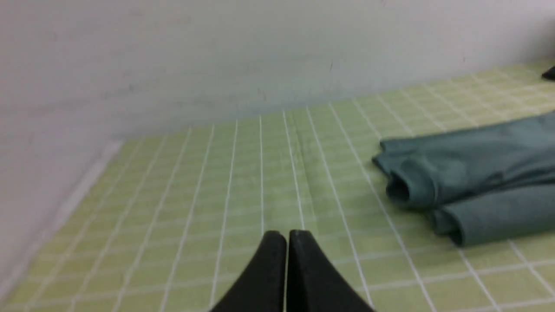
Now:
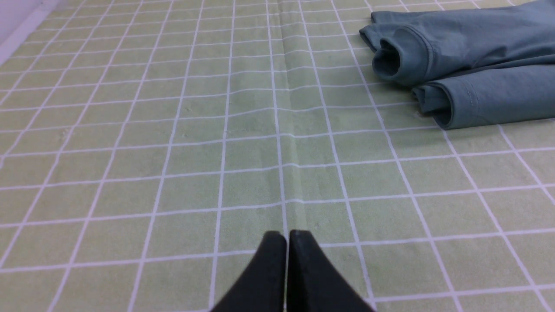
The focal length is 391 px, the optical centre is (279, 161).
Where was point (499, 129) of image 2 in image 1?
[510, 244]
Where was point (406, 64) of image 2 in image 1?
[414, 194]
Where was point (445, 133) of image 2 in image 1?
[460, 252]
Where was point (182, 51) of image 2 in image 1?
[220, 189]
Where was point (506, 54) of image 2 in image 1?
[504, 178]
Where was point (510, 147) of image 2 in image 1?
[522, 262]
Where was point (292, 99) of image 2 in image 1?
[319, 226]
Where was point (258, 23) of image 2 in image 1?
[283, 158]
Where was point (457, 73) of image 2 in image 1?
[462, 196]
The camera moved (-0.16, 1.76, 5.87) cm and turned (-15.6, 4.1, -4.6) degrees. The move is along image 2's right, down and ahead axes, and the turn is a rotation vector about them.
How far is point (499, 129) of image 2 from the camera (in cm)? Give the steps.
Same point in image 1: (510, 244)
Lens distortion: small
With the camera's turn undone = (510, 244) rotated by (15.6, -4.1, 4.6) degrees = (466, 151)
Shift in x = 466 − 499 = -33 px
Pixels from centre = 466 − 279 = 187 px
Depth = (focal length × move right − pixels from centre × move ahead) ÷ shift = (391 × (-0.16) − 187 × 5.87) ÷ (-33) = (-62.56 − 1097.69) ÷ (-33) = -1160.25 ÷ (-33) = 35.2 cm
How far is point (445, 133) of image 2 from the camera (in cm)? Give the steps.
Same point in image 1: (460, 252)
Lens distortion: small
With the camera's turn undone = (460, 252) rotated by (15.6, -4.1, 4.6) degrees = (419, 155)
Shift in x = 419 − 445 = -26 px
Pixels from centre = 419 − 279 = 140 px
Depth = (focal length × move right − pixels from centre × move ahead) ÷ shift = (391 × (-0.16) − 140 × 5.87) ÷ (-26) = (-62.56 − 821.8) ÷ (-26) = -884.36 ÷ (-26) = 34.0 cm
